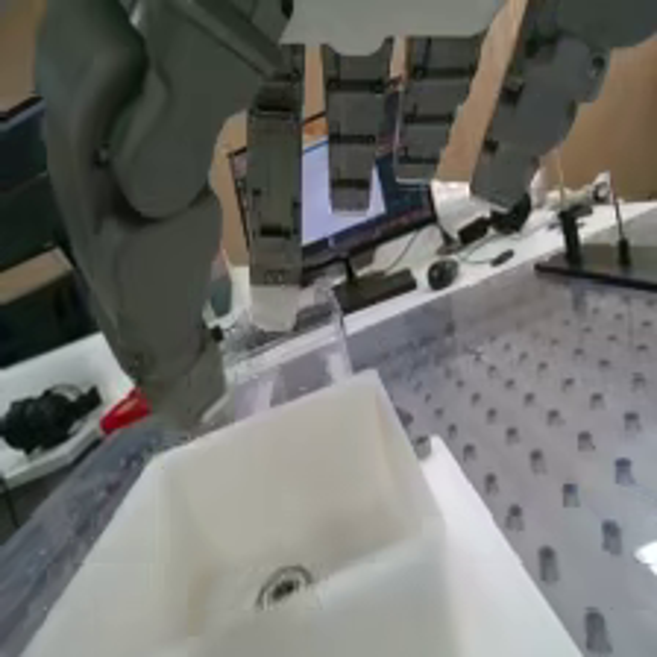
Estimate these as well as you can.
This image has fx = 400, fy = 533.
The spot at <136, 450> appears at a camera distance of 16 in.
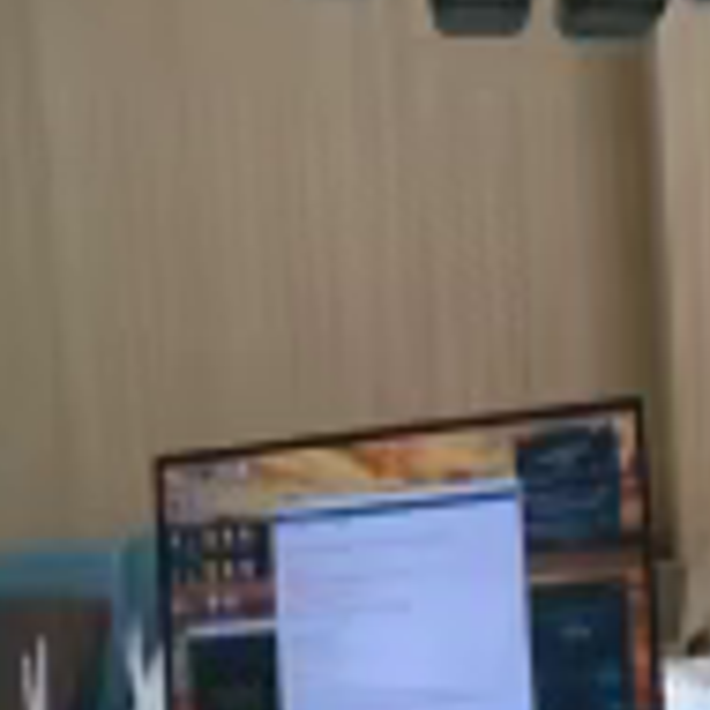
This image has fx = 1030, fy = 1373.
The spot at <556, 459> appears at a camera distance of 41 in.
